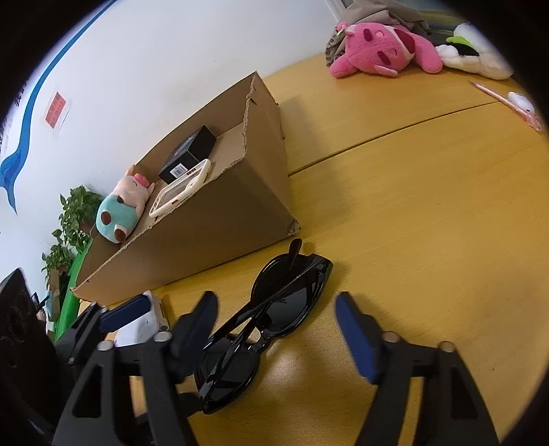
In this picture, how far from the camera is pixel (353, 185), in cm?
~16.8 centimeters
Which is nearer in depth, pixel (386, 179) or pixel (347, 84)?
pixel (386, 179)
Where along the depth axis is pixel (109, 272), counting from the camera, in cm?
~18.5 centimeters
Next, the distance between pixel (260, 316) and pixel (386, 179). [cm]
~14.4 centimeters
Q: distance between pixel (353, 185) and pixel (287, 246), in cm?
~7.7 centimeters
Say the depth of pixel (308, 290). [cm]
~12.8 centimeters
